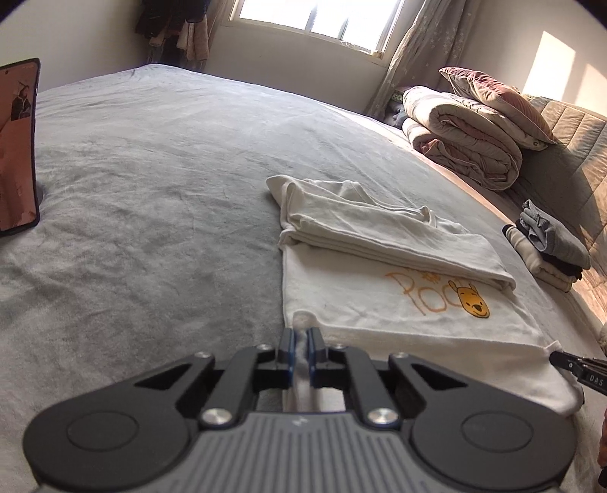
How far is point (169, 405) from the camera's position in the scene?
0.062 meters

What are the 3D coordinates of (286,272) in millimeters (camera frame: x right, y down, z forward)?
(-10, 4, 223)

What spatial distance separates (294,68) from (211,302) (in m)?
2.471

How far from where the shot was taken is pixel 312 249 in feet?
0.854

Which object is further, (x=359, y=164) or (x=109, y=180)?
(x=359, y=164)

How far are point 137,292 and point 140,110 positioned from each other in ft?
1.763

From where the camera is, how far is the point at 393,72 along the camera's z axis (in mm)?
1783

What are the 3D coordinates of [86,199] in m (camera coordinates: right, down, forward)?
(-0.210, -0.068, 0.218)

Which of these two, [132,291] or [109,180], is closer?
[132,291]

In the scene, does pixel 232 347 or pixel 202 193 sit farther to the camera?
pixel 202 193

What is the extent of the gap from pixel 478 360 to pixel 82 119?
0.726m

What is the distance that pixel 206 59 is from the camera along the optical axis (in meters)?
1.854

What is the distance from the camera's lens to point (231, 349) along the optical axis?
0.535 feet

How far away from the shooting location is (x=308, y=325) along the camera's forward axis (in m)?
0.183

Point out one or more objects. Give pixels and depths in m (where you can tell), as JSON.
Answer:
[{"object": "phone", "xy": [16, 148]}, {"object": "white T-shirt", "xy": [379, 299], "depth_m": 0.233}, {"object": "pillow", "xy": [493, 99], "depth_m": 0.792}, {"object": "grey bed", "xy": [151, 189], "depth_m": 0.266}]

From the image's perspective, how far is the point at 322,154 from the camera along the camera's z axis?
0.520m

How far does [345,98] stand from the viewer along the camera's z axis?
2.116 m

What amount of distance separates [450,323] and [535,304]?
0.904 feet
